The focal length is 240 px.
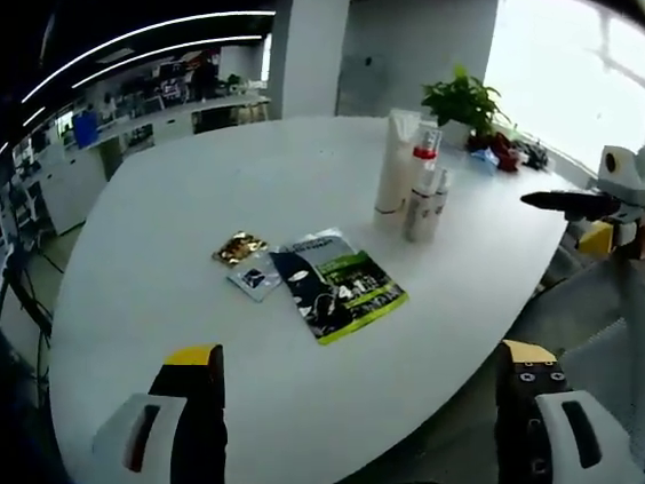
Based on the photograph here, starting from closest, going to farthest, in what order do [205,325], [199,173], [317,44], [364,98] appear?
[205,325] → [199,173] → [317,44] → [364,98]

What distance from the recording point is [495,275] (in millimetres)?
301

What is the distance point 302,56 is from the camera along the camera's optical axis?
212.2 cm

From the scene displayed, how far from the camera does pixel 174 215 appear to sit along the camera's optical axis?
0.40m

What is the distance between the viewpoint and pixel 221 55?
12.434 ft

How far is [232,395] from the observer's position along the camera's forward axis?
17.8 cm

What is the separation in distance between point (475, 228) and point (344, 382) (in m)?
0.38

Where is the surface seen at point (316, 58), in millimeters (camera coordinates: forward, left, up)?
(2202, 147, 2092)

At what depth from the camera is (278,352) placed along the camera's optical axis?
217mm

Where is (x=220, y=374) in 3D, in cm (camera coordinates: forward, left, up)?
(8.8, 4.7, -5.7)

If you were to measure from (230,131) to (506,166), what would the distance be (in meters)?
1.16

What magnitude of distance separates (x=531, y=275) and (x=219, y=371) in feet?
1.48

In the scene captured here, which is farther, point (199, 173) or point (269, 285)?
point (199, 173)

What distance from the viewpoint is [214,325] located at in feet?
0.77

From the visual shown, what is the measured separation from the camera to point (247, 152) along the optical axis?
658 millimetres

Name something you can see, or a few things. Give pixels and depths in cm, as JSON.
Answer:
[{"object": "worktop", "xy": [192, 203], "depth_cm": 43.1}]

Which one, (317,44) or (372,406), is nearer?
(372,406)

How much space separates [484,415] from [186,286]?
0.37 metres
